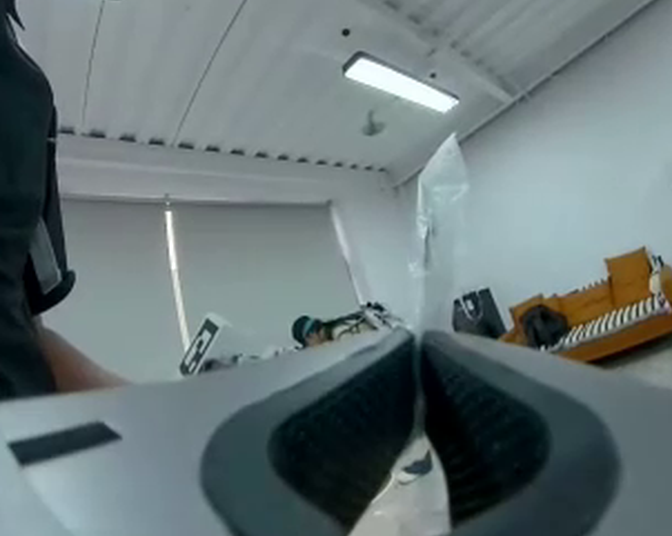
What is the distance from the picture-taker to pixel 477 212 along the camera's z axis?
3.633m

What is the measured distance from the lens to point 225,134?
282.5 cm

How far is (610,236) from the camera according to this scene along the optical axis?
2.523 metres

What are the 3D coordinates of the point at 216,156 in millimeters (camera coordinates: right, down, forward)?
(-1140, -977, 3048)

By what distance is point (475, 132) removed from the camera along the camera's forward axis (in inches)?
136.45

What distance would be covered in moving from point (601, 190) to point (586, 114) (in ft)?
2.630

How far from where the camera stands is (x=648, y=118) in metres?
1.981

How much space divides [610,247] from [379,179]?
9.554 ft

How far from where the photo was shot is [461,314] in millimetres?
3609

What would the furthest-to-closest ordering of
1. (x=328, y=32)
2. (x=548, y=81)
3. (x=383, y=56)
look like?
(x=548, y=81), (x=383, y=56), (x=328, y=32)

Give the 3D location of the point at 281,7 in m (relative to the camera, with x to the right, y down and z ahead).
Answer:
(-0.421, -1.529, 1.678)

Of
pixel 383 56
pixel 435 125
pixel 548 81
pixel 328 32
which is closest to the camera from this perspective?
pixel 328 32

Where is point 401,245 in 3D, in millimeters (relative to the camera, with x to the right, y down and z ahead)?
(809, -263, 4195)

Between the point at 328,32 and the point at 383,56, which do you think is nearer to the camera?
the point at 328,32

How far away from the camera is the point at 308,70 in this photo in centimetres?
226.8

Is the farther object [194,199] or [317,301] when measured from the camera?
[317,301]

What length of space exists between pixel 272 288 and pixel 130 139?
179.8 centimetres

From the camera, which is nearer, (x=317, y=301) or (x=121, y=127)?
(x=121, y=127)

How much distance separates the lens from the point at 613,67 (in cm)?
210.5

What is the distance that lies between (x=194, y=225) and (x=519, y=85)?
3532mm

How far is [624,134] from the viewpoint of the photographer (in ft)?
7.223

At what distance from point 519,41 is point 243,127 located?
105.82 inches

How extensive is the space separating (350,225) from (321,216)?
0.348 metres
